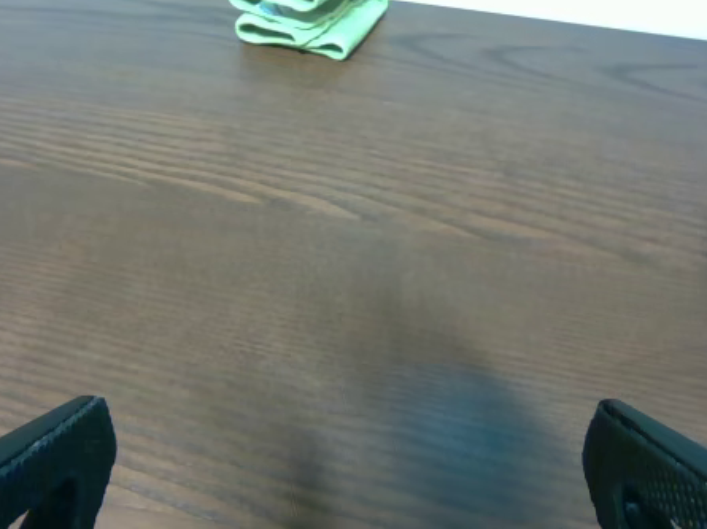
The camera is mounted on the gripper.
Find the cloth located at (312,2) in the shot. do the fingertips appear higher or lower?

Lower.

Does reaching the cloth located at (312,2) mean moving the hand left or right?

Left.

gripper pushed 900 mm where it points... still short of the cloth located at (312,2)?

No.

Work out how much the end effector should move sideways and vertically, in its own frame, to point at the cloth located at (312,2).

Left: 28 mm, up: 64 mm.

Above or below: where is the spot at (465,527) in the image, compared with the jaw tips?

Below.

